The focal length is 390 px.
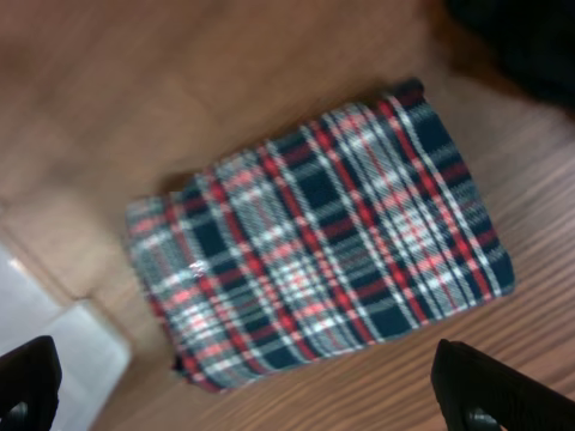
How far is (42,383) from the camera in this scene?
0.267 feet

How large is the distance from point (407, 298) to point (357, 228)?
5.1 centimetres

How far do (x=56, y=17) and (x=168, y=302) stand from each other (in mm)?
219

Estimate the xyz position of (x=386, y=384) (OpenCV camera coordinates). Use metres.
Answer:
(0.076, 0.131, 0.308)

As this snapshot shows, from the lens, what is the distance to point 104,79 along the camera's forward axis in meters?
0.271

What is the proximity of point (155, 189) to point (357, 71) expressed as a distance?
166 millimetres

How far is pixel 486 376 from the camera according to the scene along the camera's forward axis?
0.260ft

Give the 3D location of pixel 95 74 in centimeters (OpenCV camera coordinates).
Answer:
(-14.1, -10.3, 27.1)

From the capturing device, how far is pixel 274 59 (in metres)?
0.259

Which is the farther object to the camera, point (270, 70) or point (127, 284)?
point (127, 284)

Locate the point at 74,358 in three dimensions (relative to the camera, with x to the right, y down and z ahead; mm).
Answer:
(-162, 109, 282)

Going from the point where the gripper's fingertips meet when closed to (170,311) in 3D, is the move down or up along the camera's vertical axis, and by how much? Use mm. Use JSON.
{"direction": "down", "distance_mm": 29}

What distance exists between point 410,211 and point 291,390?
7.19 inches

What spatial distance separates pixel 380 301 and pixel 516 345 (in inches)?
5.10

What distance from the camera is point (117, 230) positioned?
29.8cm

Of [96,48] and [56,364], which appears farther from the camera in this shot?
[96,48]

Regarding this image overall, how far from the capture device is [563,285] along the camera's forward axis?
0.913 ft

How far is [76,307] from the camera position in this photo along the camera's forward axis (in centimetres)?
30.6

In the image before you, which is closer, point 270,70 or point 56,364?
point 56,364

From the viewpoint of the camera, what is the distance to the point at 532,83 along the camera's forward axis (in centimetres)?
23.8

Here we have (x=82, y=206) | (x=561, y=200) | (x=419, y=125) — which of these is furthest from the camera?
(x=82, y=206)

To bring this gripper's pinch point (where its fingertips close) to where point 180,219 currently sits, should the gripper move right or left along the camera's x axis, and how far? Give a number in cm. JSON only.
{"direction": "left", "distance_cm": 6.1}

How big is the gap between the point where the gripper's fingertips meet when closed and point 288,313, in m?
0.150

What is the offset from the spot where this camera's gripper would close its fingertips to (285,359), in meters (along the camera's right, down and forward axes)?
(0.007, 0.060, 0.159)

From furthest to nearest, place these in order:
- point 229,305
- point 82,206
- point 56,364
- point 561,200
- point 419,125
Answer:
1. point 82,206
2. point 561,200
3. point 229,305
4. point 419,125
5. point 56,364

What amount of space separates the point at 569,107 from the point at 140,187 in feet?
0.924

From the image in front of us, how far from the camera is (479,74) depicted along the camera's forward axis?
25.2 centimetres
